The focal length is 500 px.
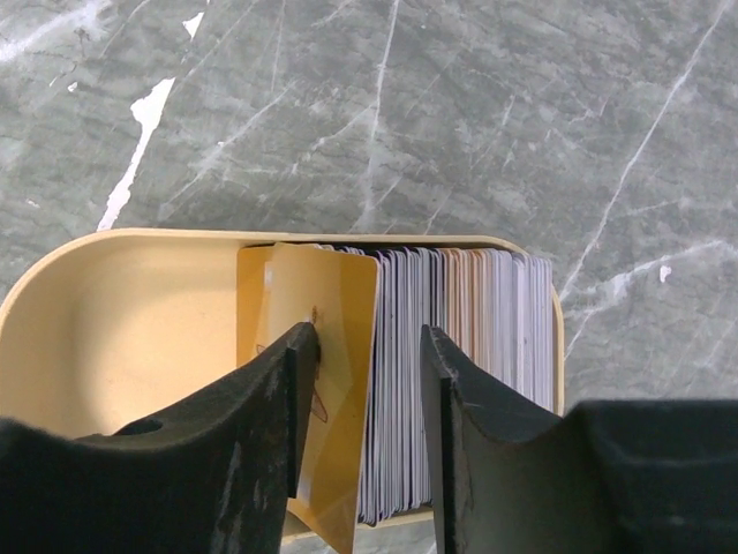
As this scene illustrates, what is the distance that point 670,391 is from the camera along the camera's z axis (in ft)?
0.882

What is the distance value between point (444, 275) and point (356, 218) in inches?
2.65

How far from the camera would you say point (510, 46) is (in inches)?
9.44

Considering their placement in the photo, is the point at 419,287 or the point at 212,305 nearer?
the point at 419,287

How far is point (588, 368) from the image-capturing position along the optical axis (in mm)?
253

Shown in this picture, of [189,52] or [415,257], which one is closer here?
[415,257]

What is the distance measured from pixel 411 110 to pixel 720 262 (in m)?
0.205

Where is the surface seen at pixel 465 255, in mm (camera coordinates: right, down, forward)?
(33, -7, 168)

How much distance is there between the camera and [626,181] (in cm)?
26.1

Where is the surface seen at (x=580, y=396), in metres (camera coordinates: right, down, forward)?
(0.108, 0.061, 0.251)

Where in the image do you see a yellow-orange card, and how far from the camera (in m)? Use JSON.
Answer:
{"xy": [333, 300], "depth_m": 0.143}

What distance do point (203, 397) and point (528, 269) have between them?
130mm

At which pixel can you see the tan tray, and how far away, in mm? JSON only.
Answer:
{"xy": [97, 306], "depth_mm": 183}

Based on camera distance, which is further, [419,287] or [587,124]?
[587,124]

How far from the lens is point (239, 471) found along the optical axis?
0.246ft

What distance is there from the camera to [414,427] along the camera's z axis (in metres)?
0.159

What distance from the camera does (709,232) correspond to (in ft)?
0.914

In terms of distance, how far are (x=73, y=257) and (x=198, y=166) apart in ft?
0.184

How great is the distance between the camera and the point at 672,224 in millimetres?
270
